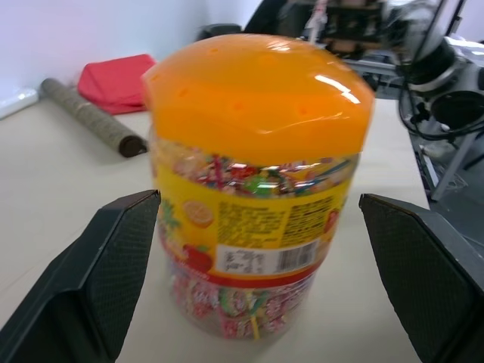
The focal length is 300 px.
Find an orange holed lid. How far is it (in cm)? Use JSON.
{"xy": [249, 96], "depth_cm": 12.4}
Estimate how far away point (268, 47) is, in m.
0.144
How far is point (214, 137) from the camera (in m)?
0.128
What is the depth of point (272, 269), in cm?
16.7
